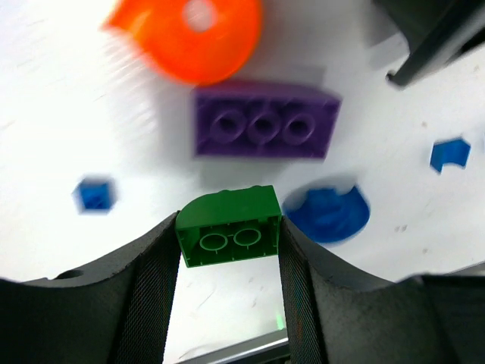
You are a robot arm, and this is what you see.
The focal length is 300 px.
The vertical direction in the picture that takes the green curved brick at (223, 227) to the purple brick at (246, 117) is up.
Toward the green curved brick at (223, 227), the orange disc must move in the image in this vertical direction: down.
